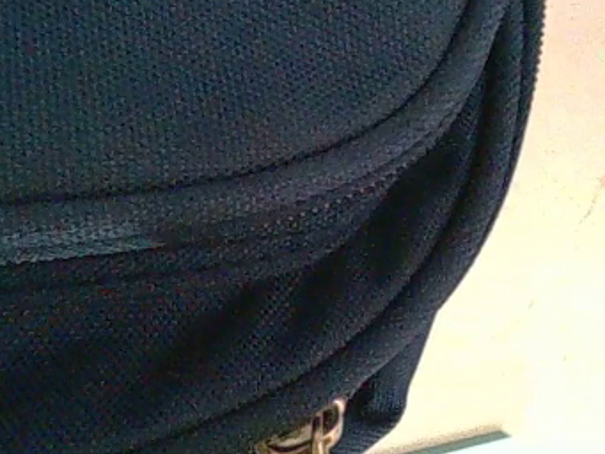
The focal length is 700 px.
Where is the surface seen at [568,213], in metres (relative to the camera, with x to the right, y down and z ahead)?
(0.107, -0.005, 0.280)

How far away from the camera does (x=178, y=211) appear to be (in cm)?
7.6

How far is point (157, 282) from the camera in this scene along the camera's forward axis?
3.09 inches

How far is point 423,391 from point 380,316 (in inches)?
6.74

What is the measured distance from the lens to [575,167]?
0.912 ft

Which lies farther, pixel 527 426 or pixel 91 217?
pixel 527 426

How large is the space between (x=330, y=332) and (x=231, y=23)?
0.04m

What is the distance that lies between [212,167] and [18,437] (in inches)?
1.41

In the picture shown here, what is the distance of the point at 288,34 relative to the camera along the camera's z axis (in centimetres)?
8.2

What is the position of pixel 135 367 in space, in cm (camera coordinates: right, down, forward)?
(-1.9, 1.6, 8.0)

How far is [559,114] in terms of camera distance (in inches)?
10.60

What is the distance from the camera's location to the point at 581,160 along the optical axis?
0.28 metres

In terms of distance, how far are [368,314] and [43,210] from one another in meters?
0.04

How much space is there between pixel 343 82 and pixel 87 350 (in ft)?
0.14

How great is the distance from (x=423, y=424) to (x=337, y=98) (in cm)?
19.9

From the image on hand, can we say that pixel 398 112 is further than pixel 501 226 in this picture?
No

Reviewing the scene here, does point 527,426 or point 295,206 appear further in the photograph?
point 527,426

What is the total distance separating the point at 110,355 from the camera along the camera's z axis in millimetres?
79

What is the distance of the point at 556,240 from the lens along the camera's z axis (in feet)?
0.91

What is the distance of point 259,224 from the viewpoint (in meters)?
0.08

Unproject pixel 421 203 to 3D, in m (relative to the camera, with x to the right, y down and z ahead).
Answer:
(0.017, -0.003, 0.097)
